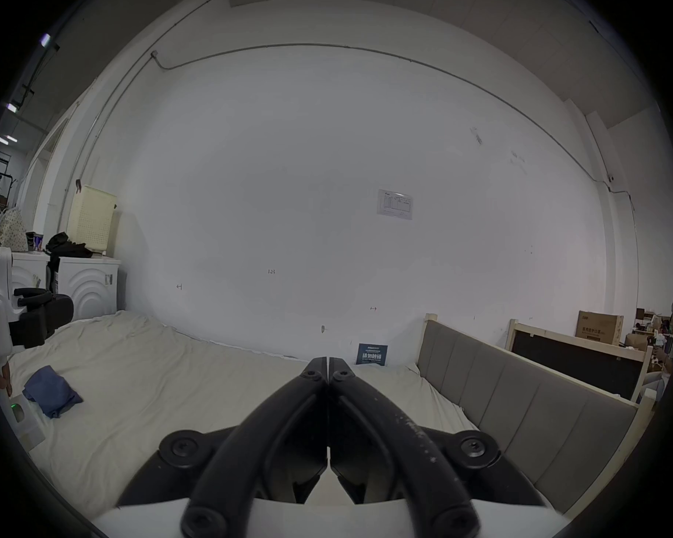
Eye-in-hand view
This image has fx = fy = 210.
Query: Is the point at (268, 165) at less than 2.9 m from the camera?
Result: Yes.
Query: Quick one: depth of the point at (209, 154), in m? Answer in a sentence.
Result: The distance between the lens and the point at (209, 154) is 1.146 m.
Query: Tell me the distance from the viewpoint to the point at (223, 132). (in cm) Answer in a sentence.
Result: The camera is separated from the point at (223, 132) by 115.5 cm.
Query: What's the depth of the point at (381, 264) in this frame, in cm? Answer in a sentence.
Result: From the lens, the point at (381, 264) is about 120.3 cm away.
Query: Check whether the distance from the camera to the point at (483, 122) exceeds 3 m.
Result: No.
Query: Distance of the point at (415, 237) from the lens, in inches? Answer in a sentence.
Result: The z-distance from the camera to the point at (415, 237) is 48.1 in.
